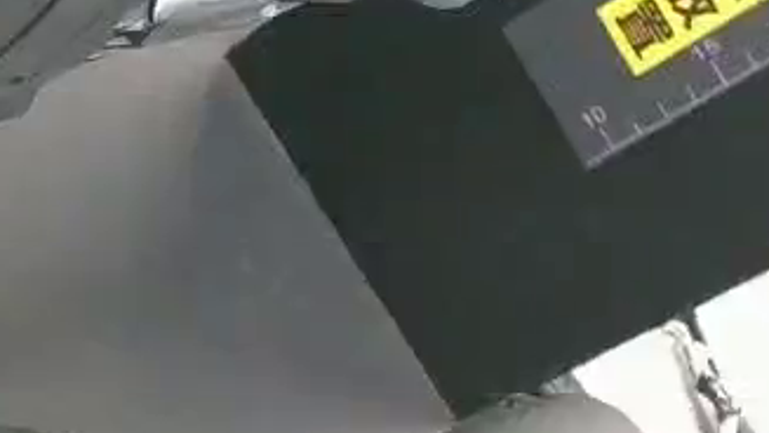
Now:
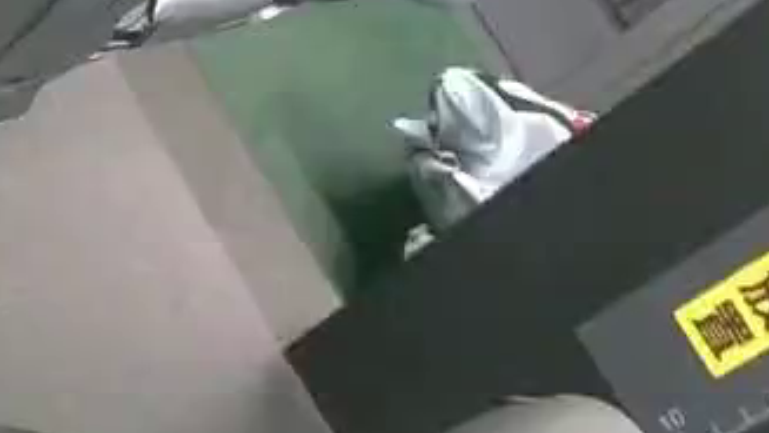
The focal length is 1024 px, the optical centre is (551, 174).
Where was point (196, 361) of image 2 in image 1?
[134, 54]
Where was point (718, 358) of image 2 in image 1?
[639, 56]
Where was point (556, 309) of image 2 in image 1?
[485, 10]
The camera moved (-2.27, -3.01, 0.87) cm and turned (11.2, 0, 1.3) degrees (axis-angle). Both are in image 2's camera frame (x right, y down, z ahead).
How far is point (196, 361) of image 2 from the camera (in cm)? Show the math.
Same point in image 1: (134, 54)
Lens distortion: small
Without the rotation = (134, 54) rotated by (-11.2, 0, -1.3) degrees = (135, 264)
Shift in y = 264 − 361 = -97 px
Pixels from centre = 264 − 174 = 90 px
Depth = (focal length × move down − pixels from centre × move ahead) / shift = (1024 × (-3.01) − 90 × 0.87) / (-97) = (-3082.24 − 78.3) / (-97) = -3160.54 / (-97) = 32.6 cm
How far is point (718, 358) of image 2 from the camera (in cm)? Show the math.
Same point in image 1: (639, 56)
Lens distortion: small
Without the rotation = (639, 56) rotated by (-11.2, 0, -1.3) degrees = (638, 255)
Shift in y = 255 − 358 = -103 px
Pixels from centre = 255 − 174 = 81 px
Depth = (focal length × move down − pixels from centre × move ahead) / shift = (1024 × (-3.01) − 81 × 0.87) / (-103) = (-3082.24 − 70.47) / (-103) = -3152.71 / (-103) = 30.6 cm
